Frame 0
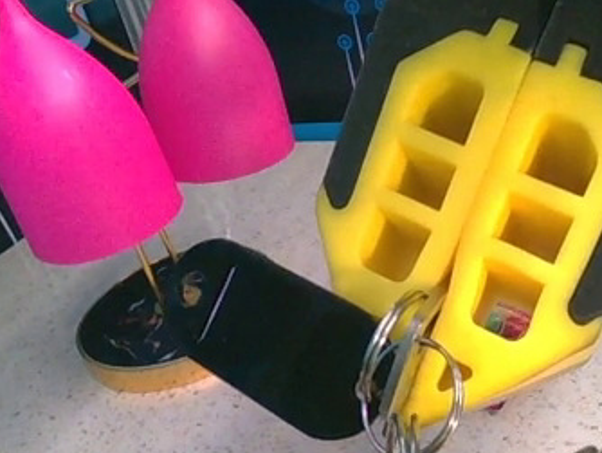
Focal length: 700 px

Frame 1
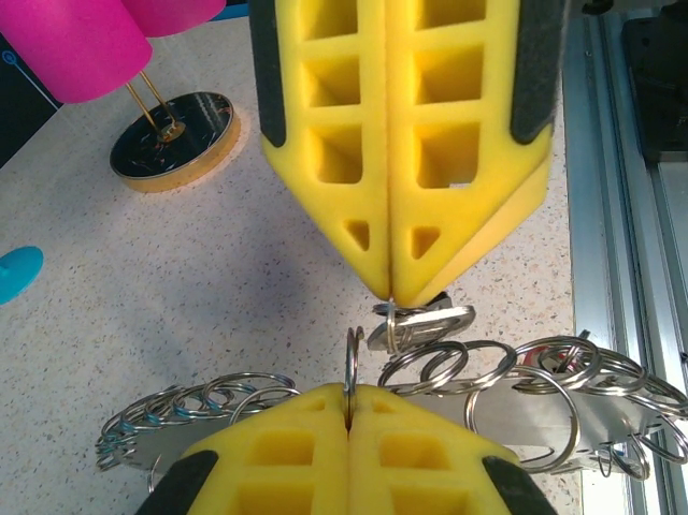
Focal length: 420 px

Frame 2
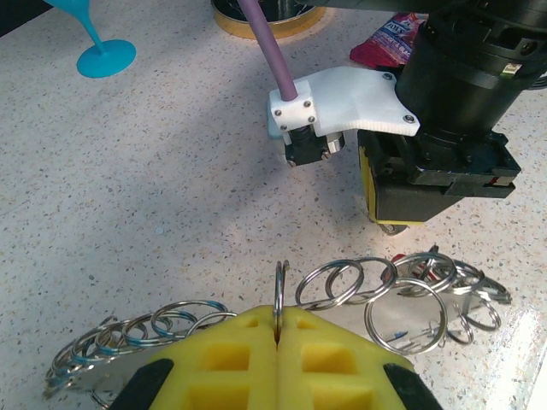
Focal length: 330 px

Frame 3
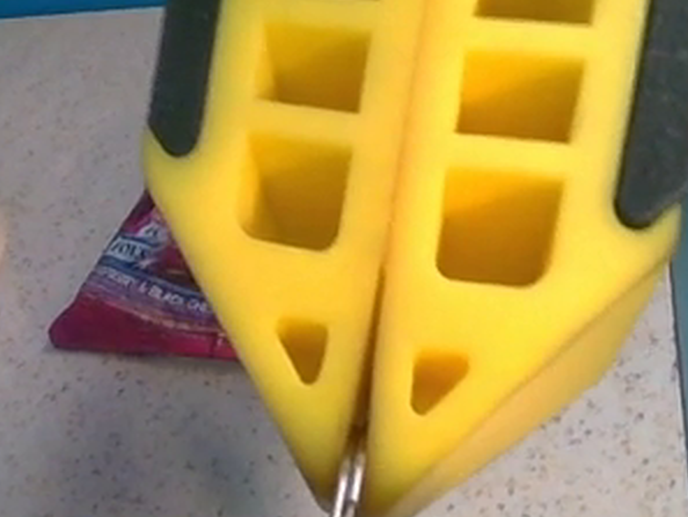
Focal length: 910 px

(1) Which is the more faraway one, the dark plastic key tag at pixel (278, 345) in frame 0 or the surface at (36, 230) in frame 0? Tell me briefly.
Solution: the surface at (36, 230) in frame 0
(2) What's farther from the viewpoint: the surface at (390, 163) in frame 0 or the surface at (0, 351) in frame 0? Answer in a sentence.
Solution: The more distant is the surface at (0, 351) in frame 0.
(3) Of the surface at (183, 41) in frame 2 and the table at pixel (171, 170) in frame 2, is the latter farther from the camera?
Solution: No
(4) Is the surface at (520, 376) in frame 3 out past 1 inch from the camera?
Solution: Yes
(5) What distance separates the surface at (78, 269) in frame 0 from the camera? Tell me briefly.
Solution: Roughly 27.0 inches from the viewpoint.
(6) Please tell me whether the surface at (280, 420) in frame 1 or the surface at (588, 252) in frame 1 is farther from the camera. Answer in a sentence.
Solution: That would be the surface at (588, 252) in frame 1.
